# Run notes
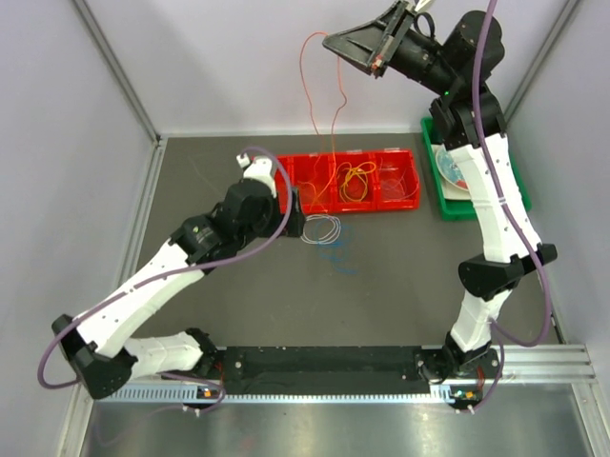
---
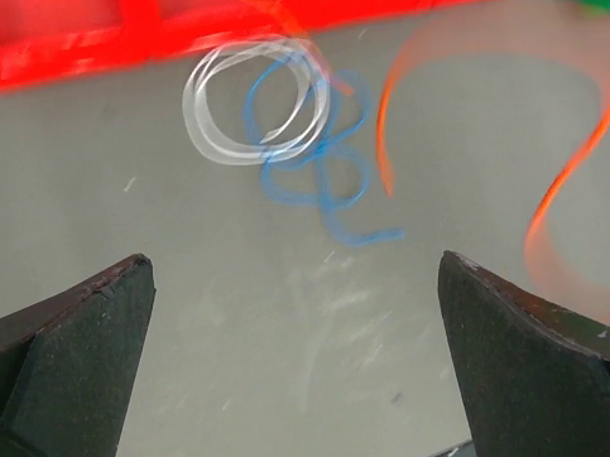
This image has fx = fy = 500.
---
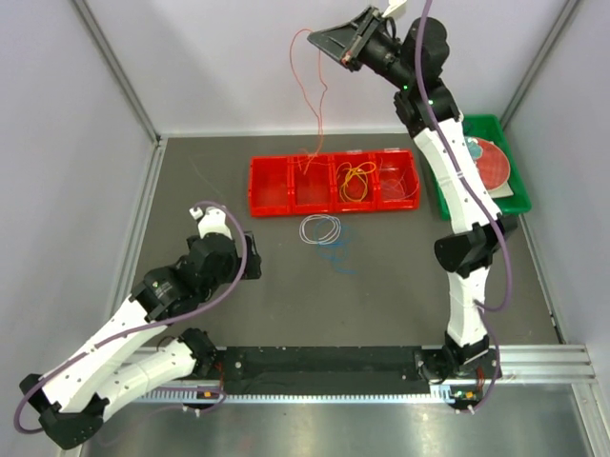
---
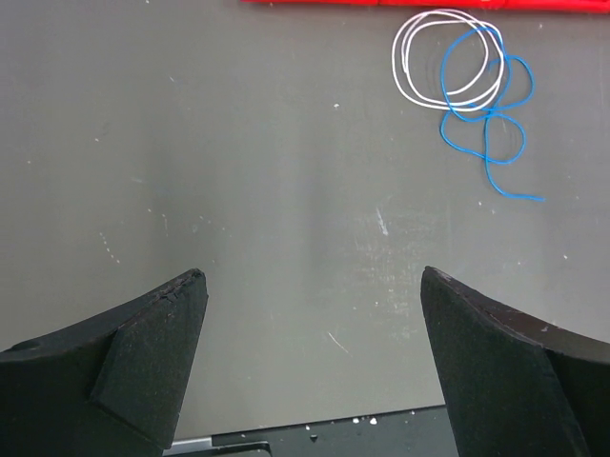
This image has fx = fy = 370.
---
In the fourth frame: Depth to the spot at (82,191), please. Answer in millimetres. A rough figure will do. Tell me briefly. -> 301 mm.
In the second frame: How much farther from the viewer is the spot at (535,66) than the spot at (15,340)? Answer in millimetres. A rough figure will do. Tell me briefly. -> By about 400 mm.
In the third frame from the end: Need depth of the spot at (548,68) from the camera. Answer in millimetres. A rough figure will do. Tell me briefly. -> The camera is 487 mm from the spot at (548,68).
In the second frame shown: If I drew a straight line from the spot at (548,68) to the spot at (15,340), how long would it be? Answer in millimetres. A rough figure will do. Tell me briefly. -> approx 530 mm
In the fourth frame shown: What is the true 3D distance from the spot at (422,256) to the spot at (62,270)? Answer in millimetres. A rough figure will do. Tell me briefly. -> Best guess: 312 mm.
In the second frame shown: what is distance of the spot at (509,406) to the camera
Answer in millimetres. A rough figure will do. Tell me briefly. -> 101 mm or so.
